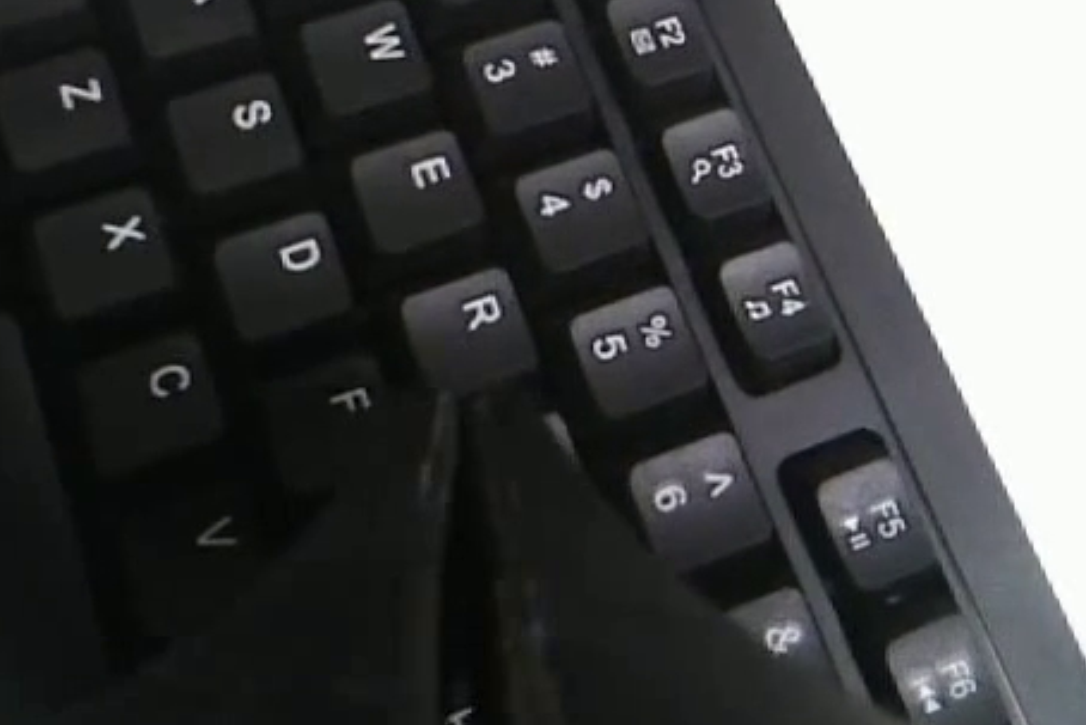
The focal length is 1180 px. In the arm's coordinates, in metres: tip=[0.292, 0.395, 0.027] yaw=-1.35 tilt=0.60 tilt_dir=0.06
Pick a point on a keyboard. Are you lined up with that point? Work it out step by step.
Keyboard: pixel (214, 68)
Where the gripper would land if lowered vertically: (436, 528)
Gap right in the image ≈ -0.029 m
Gap up in the image ≈ 0.057 m
Image right, in the arm's axes = (cos(yaw), sin(yaw)) = (cos(-1.35), sin(-1.35)) = (0.219, -0.976)
Image up, in the arm's axes = (-sin(yaw), cos(yaw)) = (0.976, 0.219)
Move = gap right × image right + gap up × image up = -0.029 × (0.219, -0.976) + 0.057 × (0.976, 0.219) = (0.049, 0.041) m
Goal = tip + move = (0.292, 0.395) + (0.049, 0.041) = (0.341, 0.436) m
Distance to move = √(0.049² + 0.041²) = 0.064 m
Lined up (within 0.02 m)? 0.064 ≥ 0.02, so no
